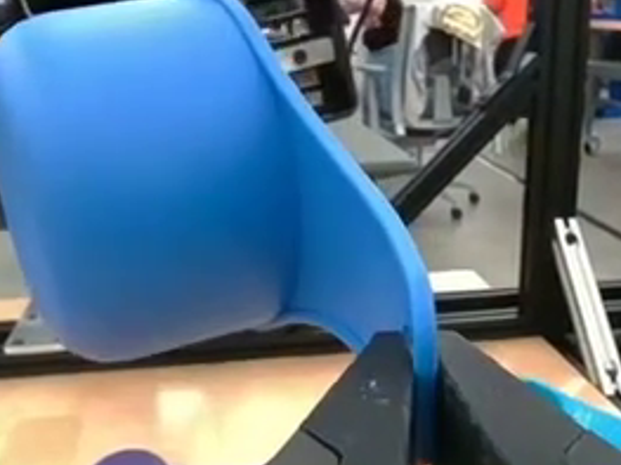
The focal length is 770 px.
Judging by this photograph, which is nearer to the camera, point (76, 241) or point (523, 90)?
point (76, 241)

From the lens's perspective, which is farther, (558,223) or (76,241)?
(558,223)

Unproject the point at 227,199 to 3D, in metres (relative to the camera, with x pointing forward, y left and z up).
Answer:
(0.131, 0.014, 0.006)

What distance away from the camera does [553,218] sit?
0.621m

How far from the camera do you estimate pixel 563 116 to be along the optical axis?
601 millimetres

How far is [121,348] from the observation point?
14.2 cm

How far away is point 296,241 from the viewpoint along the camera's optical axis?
0.135 m

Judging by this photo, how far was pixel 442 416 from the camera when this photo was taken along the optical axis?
0.298 feet

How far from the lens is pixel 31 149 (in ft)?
0.427

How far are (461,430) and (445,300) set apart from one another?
0.614 m

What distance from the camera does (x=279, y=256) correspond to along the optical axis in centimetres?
13.6

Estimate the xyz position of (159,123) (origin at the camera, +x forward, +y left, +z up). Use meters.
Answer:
(0.130, 0.025, 0.018)

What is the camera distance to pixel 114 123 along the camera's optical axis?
13.0 cm

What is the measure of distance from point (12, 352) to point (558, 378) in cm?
41.7

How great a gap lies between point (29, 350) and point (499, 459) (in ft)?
1.901

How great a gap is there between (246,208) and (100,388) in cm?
48.2

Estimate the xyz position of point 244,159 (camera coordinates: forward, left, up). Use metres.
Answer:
(0.131, 0.011, 0.012)

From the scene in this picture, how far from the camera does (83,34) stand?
134 mm

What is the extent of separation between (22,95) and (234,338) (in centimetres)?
49.4
